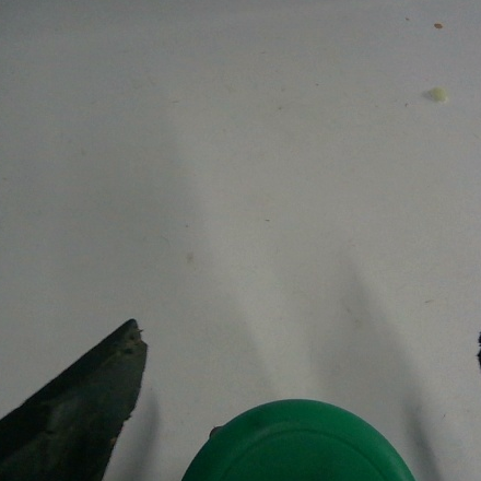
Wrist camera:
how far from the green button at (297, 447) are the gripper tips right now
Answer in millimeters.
approximately 30 mm

